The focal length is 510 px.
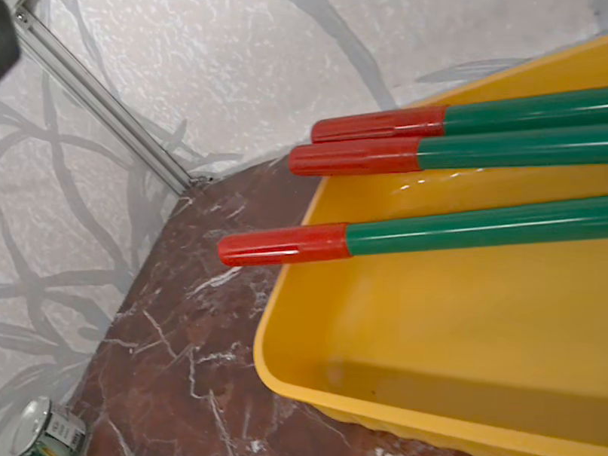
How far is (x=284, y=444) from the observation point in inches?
16.01

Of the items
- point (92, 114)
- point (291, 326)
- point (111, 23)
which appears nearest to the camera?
point (291, 326)

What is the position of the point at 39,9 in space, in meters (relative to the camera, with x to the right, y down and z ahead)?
(-0.391, -0.306, 0.691)

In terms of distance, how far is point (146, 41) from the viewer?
2.238 ft

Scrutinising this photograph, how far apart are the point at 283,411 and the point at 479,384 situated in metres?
0.154

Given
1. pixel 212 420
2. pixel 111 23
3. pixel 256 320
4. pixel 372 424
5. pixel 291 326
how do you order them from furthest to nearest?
pixel 111 23
pixel 256 320
pixel 212 420
pixel 291 326
pixel 372 424

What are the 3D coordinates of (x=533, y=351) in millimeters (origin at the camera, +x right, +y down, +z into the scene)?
(128, 69, 346)

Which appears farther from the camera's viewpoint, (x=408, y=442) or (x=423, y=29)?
(x=423, y=29)

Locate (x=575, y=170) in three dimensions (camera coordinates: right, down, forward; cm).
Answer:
(17.3, -3.5, 40.4)

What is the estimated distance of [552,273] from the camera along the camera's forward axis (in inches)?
14.60

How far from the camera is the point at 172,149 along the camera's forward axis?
33.17 inches

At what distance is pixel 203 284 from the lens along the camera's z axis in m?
0.627

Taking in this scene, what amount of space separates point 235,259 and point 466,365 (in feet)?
0.581

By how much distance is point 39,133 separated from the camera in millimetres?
710

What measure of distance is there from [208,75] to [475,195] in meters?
0.404

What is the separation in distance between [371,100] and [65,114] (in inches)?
18.09

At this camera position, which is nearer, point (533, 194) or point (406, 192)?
point (533, 194)

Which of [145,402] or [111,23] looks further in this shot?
[111,23]

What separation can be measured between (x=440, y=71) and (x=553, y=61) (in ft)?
0.715

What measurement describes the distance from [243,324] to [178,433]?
121mm

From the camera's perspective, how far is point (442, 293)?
40.7 cm

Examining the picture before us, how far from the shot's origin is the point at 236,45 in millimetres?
646

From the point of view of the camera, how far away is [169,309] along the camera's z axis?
640 millimetres
